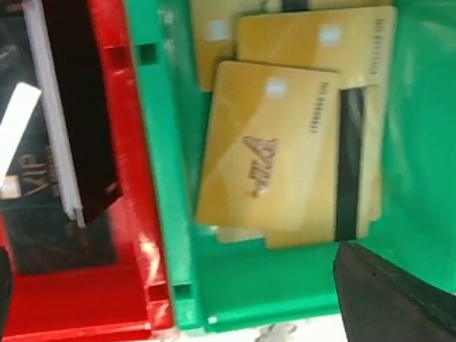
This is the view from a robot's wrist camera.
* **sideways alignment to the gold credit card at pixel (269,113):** 0.041 m to the right
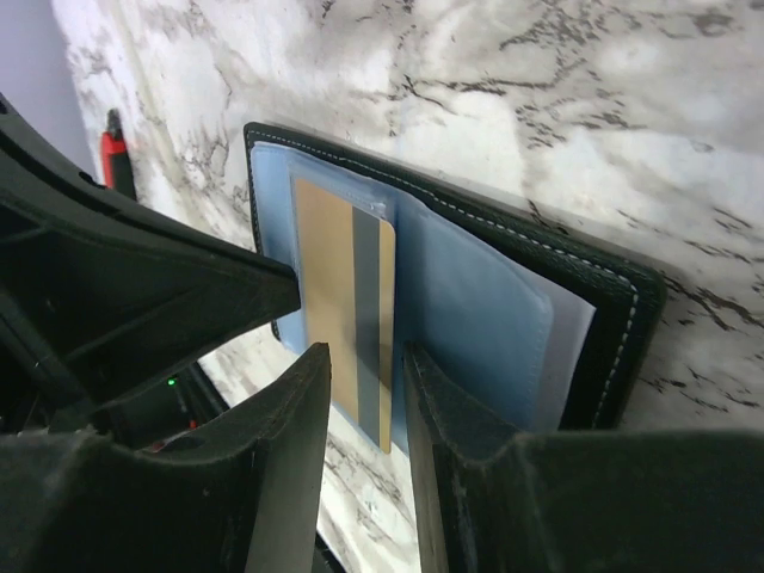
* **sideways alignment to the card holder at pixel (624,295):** 0.051 m to the right
